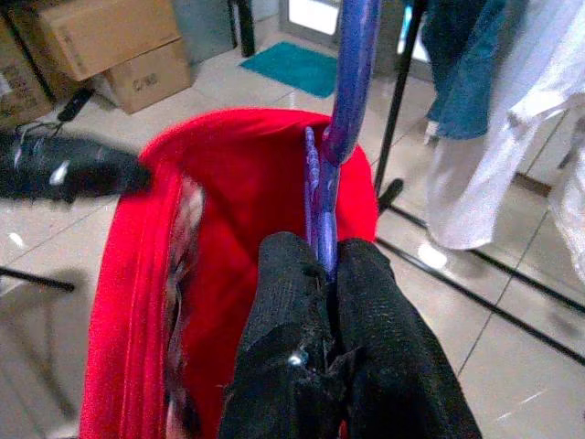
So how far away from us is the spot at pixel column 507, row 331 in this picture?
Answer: The spot at pixel column 507, row 331 sits about 33.8 inches away.
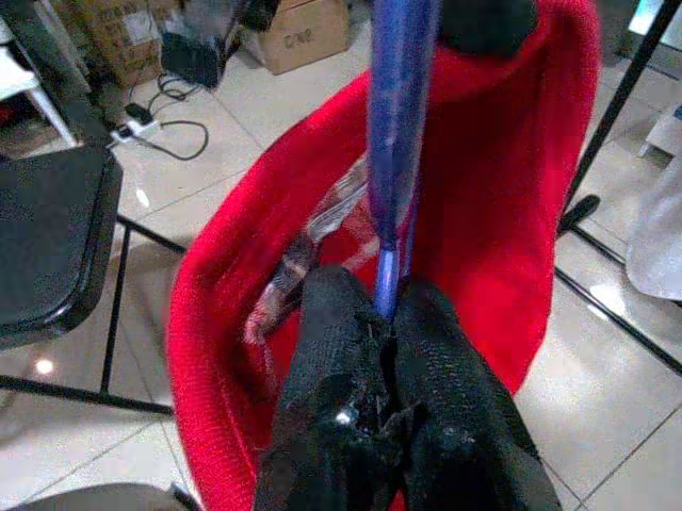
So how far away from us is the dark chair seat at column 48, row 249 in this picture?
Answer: The dark chair seat at column 48, row 249 sits about 26.0 inches away.
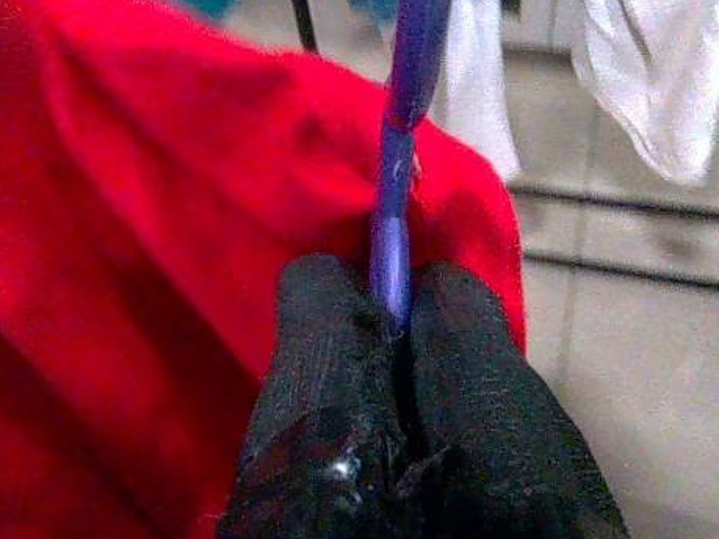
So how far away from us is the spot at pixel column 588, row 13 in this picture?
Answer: The spot at pixel column 588, row 13 sits about 26.7 inches away.
